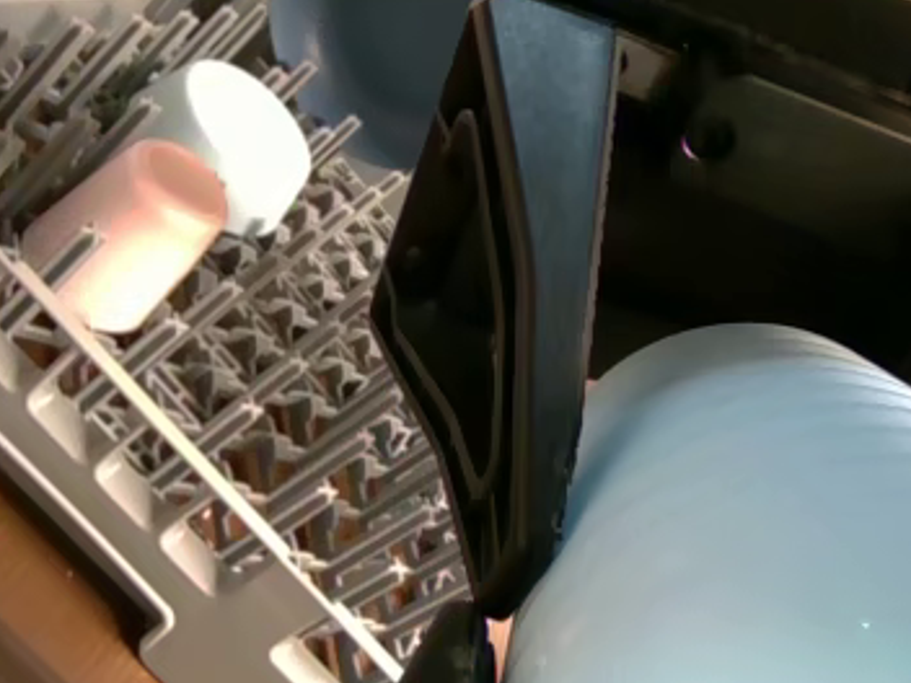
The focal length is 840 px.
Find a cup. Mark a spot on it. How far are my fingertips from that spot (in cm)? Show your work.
Where the fingertips would meet: pixel (502, 642), depth ≈ 9.5 cm
Cup: pixel (226, 115), depth ≈ 51.1 cm
Forward = object depth − fingertip depth = 51.1 − 9.5 = 41.6 cm
Right of the fingertips ≈ -17.2 cm
Down from the fingertips ≈ -17.4 cm
Straight-line distance = √(forward² + right² + down²) = √(41.6² + (-17.2)² + (-17.4)²) = 48.3 cm
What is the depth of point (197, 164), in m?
0.435
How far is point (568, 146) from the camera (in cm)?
10.4
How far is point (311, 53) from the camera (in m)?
0.667
